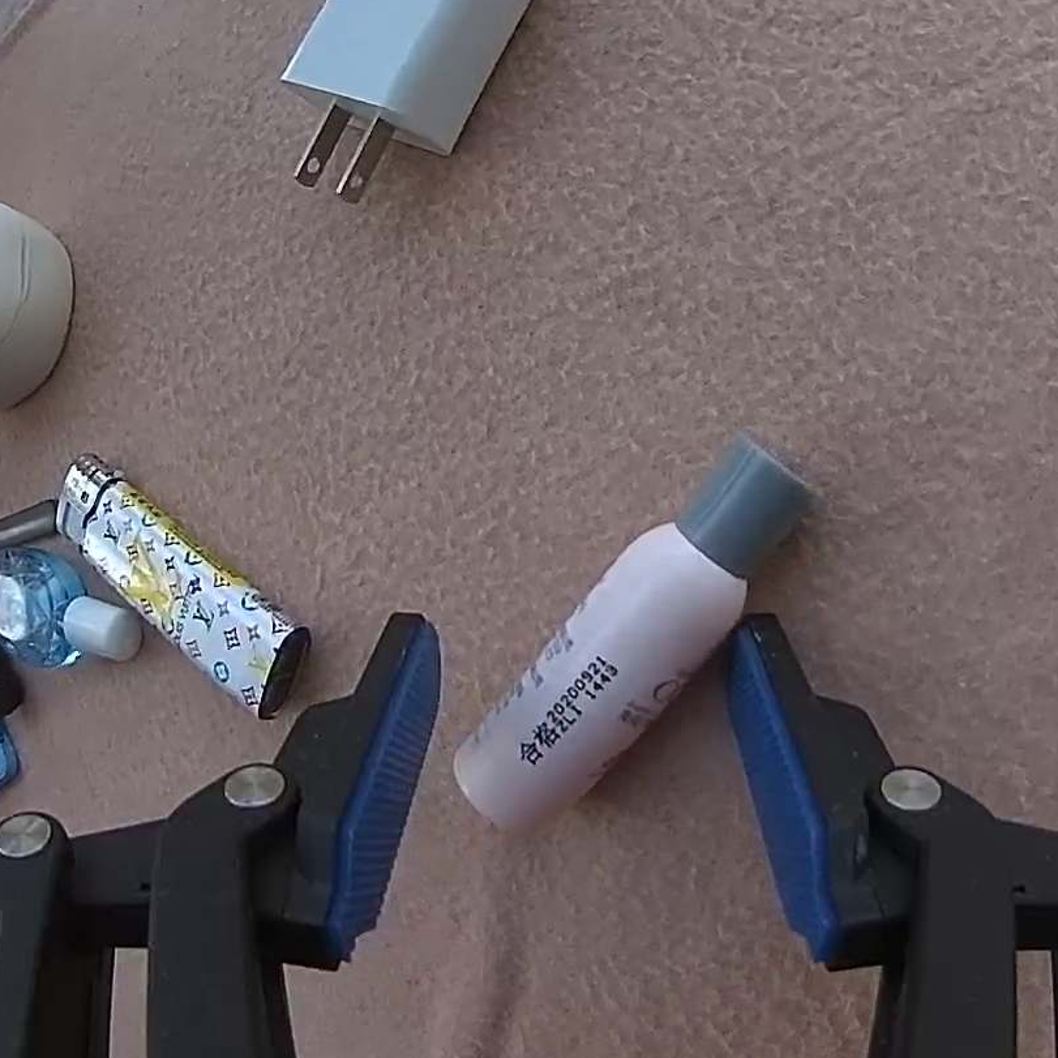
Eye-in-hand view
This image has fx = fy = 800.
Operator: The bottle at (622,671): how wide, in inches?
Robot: around 0.8 in
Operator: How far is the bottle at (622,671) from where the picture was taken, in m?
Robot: around 0.108 m
